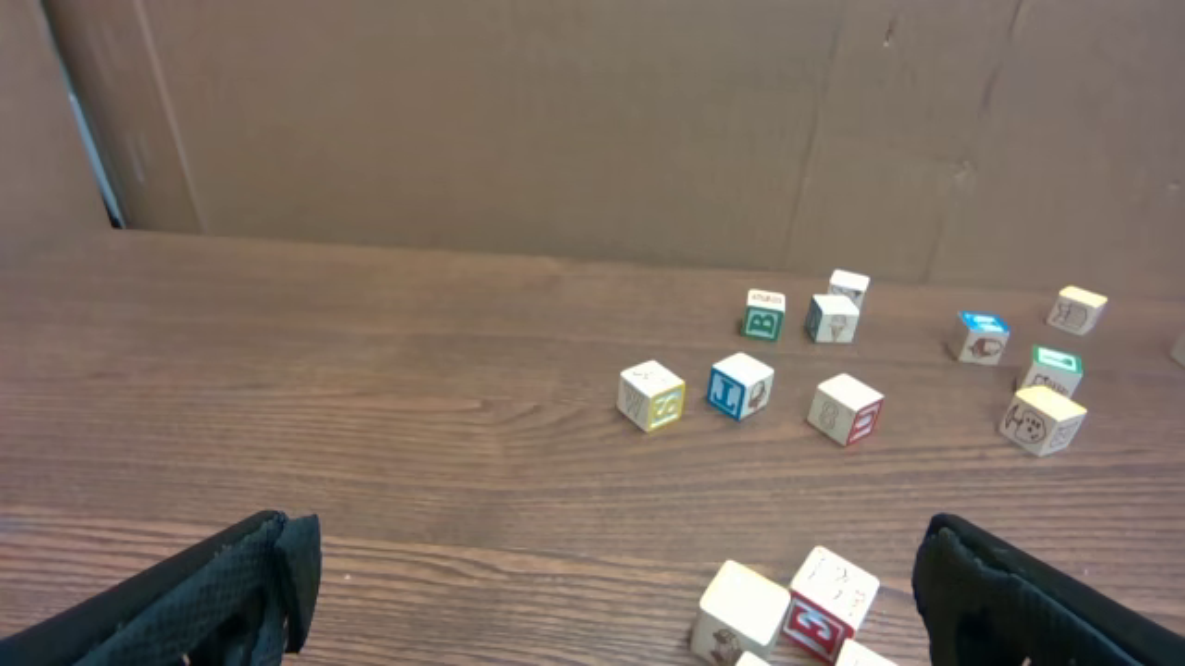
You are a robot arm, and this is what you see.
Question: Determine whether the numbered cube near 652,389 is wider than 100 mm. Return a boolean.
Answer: false

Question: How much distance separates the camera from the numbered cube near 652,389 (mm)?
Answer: 375 mm

